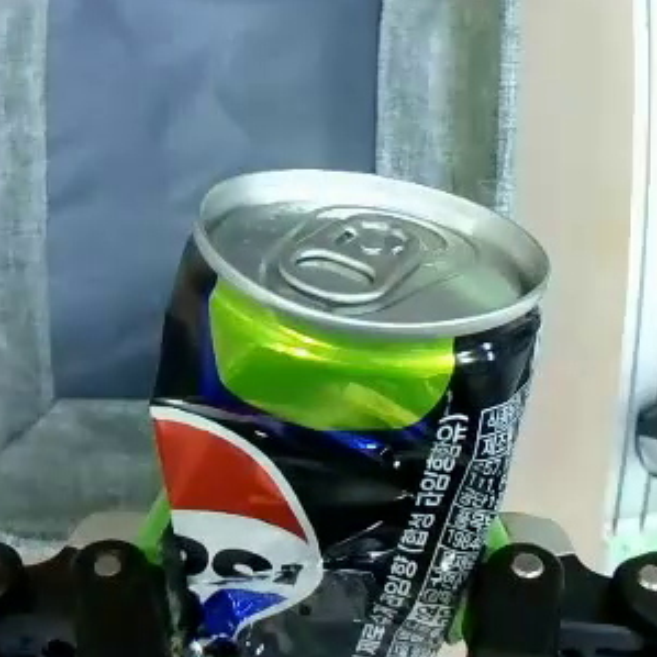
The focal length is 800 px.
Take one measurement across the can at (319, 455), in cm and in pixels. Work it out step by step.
Real size ≈ 4.9 cm
Endpoints: (154, 428), (505, 487)
Apparent size = √((505 − 154)² + (487 − 428)²) = 356 px
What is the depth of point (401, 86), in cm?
34.5
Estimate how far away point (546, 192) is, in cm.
36.7
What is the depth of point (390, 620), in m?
0.110
